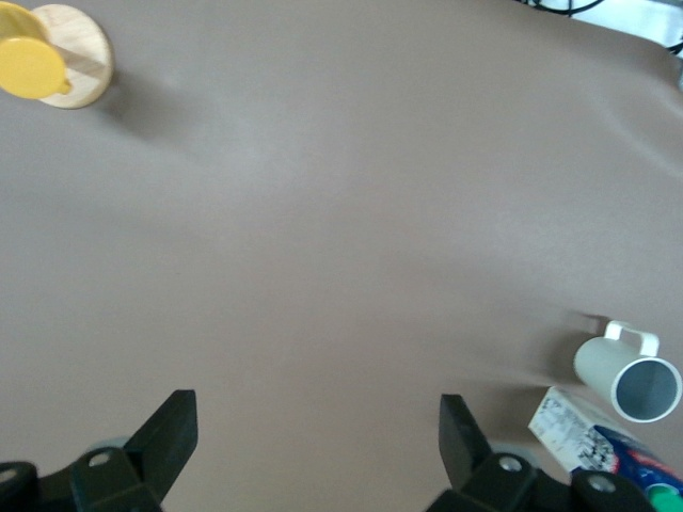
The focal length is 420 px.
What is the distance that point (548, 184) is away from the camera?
562mm

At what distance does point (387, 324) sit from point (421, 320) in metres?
0.048

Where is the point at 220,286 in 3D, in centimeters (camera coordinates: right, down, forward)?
(-17.9, 3.7, 59.3)

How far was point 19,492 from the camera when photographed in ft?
0.308

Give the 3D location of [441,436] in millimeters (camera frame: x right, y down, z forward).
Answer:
(34, 63, 146)

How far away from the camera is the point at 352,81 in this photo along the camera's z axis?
552mm

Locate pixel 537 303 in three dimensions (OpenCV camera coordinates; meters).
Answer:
(0.273, 0.061, 0.583)

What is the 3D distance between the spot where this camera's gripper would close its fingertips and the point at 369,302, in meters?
0.428

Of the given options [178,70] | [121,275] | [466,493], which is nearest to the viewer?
[466,493]

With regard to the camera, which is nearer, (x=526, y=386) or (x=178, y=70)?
(x=178, y=70)

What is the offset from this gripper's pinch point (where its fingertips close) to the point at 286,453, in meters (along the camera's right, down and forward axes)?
(-0.078, 0.230, 0.458)

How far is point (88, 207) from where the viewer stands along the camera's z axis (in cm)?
58.4

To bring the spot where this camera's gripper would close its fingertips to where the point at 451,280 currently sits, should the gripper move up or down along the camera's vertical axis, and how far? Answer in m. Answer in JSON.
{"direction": "up", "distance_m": 0.035}

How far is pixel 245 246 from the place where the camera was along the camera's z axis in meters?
0.585

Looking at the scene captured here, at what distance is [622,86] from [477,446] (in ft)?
2.003

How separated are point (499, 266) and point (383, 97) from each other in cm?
28.1

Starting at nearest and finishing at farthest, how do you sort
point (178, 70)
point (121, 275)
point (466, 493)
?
point (466, 493), point (178, 70), point (121, 275)

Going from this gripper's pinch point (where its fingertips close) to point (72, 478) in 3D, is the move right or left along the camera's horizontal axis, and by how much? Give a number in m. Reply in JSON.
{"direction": "left", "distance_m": 0.055}

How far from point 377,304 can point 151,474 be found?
483mm

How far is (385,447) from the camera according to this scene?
2.022 ft

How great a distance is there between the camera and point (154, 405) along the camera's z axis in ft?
2.029

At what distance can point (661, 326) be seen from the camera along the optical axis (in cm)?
58.3

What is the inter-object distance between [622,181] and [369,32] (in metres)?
0.397

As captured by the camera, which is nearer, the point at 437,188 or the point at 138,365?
the point at 437,188

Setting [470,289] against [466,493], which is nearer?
[466,493]

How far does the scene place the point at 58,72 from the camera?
1.436 feet

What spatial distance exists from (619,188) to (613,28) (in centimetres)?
20.7
